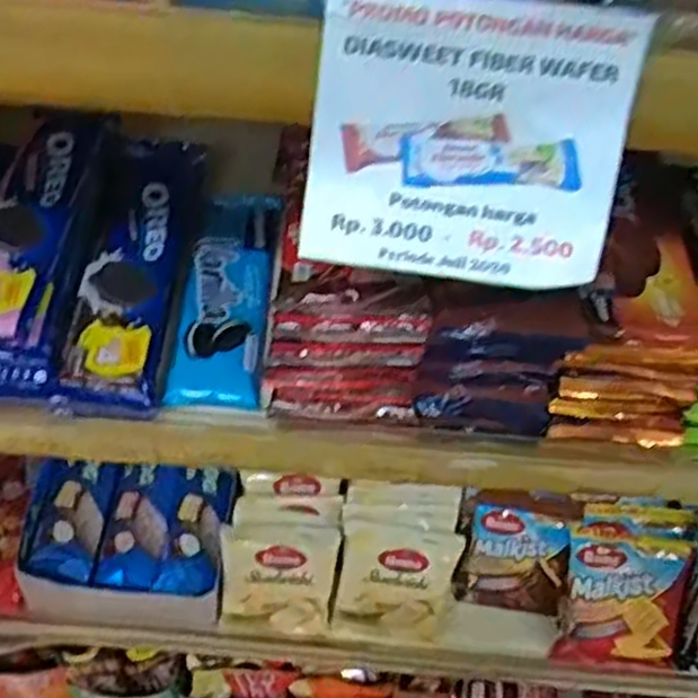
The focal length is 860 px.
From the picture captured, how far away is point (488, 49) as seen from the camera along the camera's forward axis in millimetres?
253

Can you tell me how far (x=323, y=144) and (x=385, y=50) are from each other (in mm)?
34

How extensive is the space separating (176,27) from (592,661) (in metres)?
0.548

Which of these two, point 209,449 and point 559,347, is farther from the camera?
point 209,449

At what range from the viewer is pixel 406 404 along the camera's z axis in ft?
1.364

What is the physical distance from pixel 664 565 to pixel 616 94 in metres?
0.448

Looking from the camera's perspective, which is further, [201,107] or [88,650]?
[88,650]

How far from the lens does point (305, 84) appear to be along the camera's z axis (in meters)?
0.260

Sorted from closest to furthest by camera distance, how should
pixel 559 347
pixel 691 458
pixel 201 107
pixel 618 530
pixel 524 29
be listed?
pixel 524 29, pixel 201 107, pixel 559 347, pixel 691 458, pixel 618 530

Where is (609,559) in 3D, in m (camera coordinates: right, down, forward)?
(0.184, 0.149, 0.610)

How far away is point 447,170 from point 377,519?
1.256 ft

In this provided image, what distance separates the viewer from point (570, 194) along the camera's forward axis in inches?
10.59

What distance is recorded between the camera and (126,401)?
404mm

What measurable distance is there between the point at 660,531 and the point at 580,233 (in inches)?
16.72

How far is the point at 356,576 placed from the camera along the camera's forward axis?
1.995 feet

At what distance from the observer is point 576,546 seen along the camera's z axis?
62.1 cm

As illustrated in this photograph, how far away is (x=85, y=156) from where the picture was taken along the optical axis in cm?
47.3

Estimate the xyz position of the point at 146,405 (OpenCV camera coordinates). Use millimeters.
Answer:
(-96, 27, 404)

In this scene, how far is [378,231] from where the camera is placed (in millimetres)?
274

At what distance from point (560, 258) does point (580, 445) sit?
17.9 centimetres

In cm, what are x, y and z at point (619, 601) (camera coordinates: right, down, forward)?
(19.5, 18.2, 62.1)

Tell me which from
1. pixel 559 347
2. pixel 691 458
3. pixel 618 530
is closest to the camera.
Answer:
pixel 559 347

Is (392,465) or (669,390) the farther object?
(392,465)
